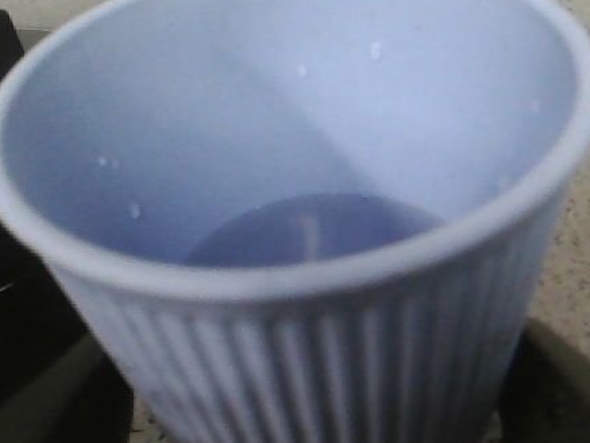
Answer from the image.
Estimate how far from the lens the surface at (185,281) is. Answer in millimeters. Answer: approx. 62 millimeters
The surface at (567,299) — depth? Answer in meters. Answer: approx. 0.188 meters
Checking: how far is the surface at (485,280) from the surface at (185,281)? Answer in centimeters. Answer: approx. 3.0 centimeters
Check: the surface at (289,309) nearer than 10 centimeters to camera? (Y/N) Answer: Y
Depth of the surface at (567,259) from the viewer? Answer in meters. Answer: approx. 0.199 meters
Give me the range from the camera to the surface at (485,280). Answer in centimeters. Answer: approx. 6.7 centimeters
